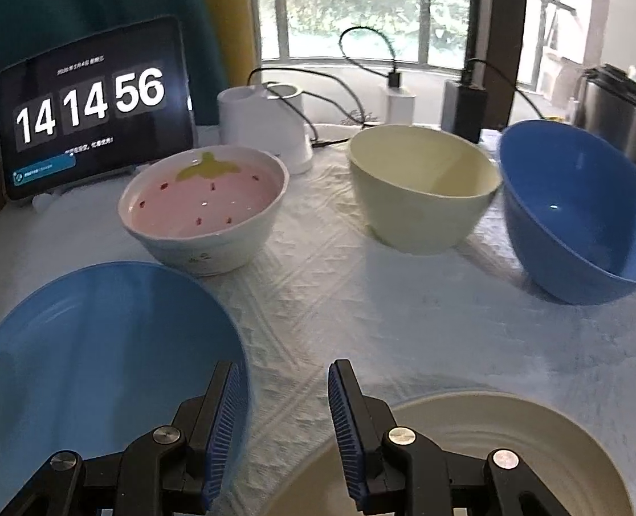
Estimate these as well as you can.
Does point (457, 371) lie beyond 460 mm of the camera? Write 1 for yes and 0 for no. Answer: 0
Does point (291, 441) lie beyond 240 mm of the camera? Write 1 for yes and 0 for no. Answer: 0
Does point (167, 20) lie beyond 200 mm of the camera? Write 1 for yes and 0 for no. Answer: 1
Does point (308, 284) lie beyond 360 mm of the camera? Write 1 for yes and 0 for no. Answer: 0
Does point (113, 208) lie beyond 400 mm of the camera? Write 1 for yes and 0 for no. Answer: 0
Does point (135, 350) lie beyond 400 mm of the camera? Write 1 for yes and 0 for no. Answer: 0
